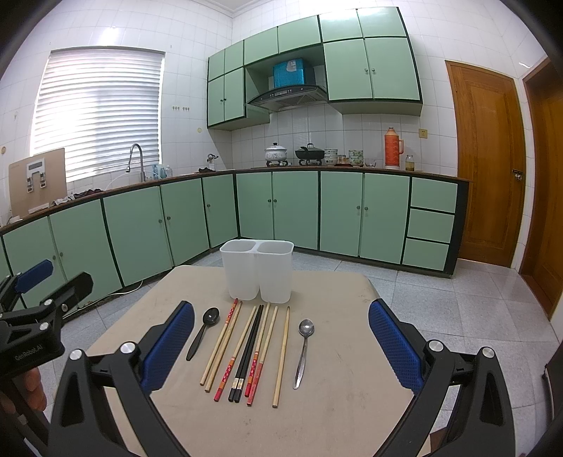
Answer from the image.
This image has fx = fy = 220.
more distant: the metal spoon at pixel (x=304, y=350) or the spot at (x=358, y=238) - The spot at (x=358, y=238)
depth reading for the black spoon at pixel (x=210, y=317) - 39.0cm
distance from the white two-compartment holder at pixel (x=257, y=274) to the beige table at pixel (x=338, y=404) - 30.1cm
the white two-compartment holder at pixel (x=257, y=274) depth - 45.0cm
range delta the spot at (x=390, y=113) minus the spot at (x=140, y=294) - 27.5cm
